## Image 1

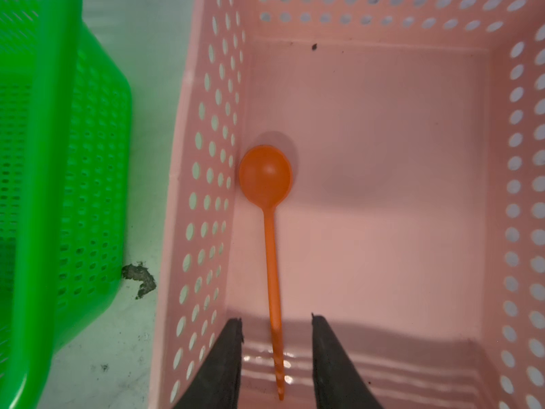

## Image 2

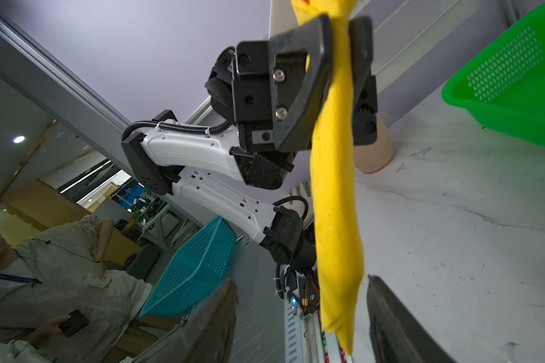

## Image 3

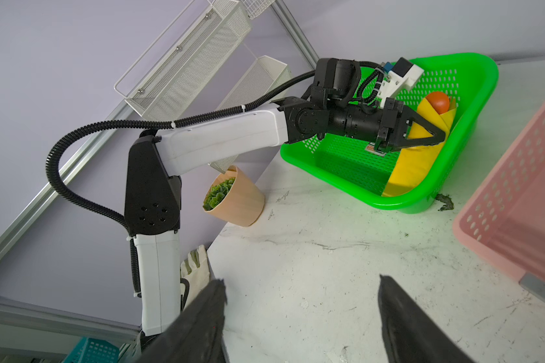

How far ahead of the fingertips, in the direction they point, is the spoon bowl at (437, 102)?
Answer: 0.302 metres
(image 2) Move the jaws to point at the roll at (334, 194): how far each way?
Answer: right by 0.016 metres and up by 0.036 metres
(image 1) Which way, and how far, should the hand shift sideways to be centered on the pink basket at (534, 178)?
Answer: right by 0.163 metres
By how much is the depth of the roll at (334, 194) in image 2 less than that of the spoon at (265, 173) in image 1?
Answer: 0.080 metres
